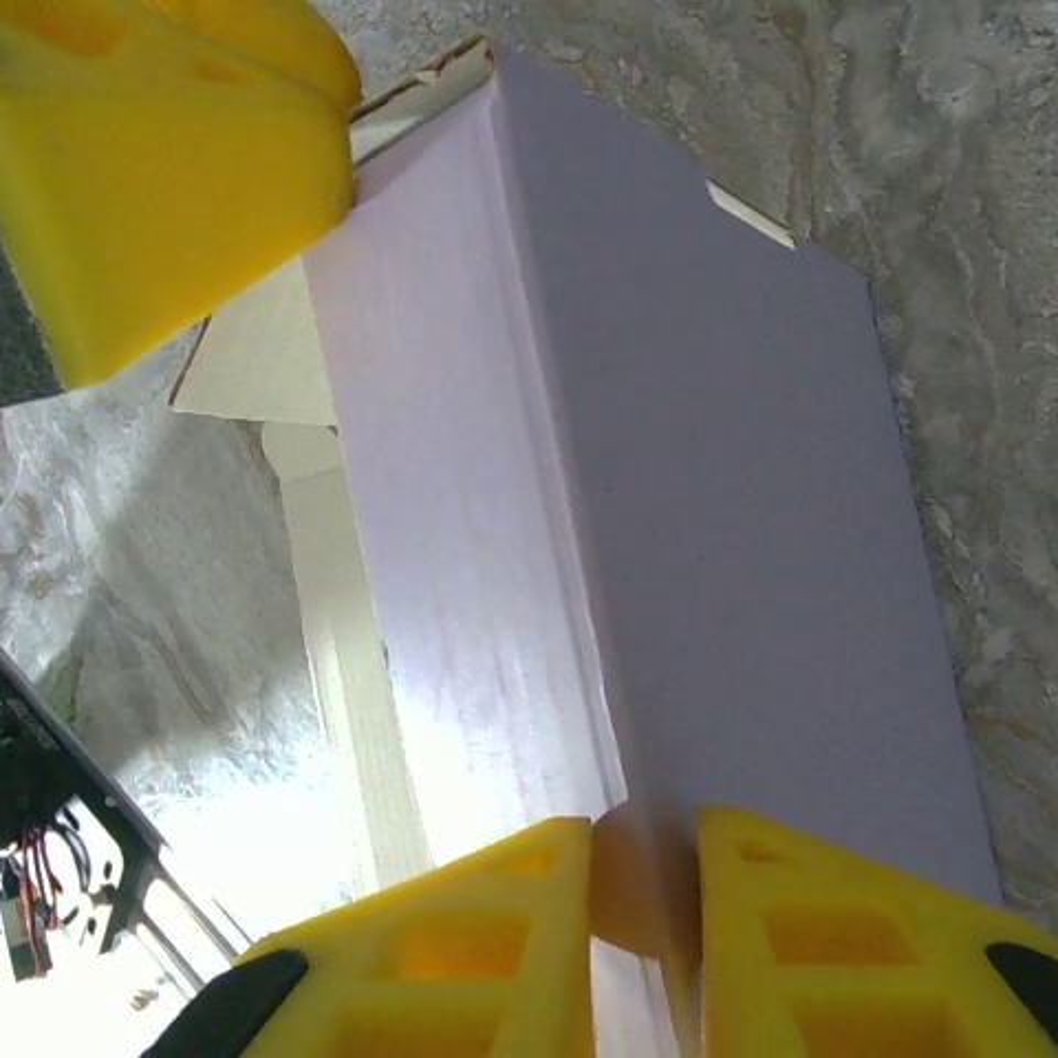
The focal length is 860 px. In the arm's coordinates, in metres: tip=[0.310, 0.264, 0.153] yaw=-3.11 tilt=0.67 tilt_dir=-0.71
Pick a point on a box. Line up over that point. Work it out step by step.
Box: at (578, 413)
Where the gripper would land: (647, 855)
Offset right in the image ≈ -0.006 m
Offset up in the image ≈ 0.048 m
Image right, in the arm's axes = (cos(yaw), sin(yaw)) = (cos(-3.11), sin(-3.11)) = (-1.000, -0.032)
Image up, in the arm's axes = (-sin(yaw), cos(yaw)) = (0.032, -1.000)
Move = offset right · image right + offset up · image up = -0.006 · (-1.000, -0.032) + 0.048 · (0.032, -1.000) = (0.008, -0.048) m
Goal = tip + move = (0.310, 0.264) + (0.008, -0.048) = (0.318, 0.216) m
Distance to move = √(0.008² + (-0.048)²) = 0.049 m
Already lined up (within 0.02 m)? 0.049 ≥ 0.02, so no
